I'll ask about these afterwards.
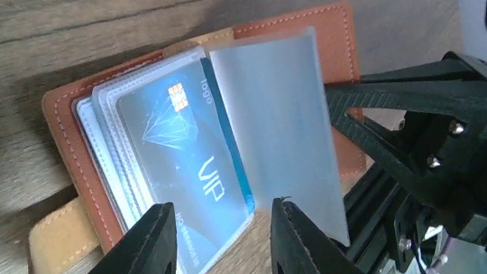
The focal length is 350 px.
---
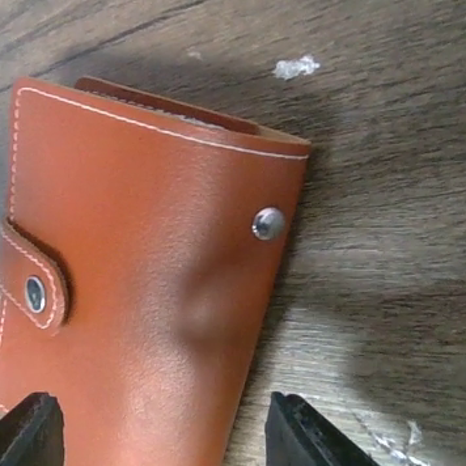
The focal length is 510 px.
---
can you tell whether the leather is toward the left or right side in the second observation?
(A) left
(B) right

(A)

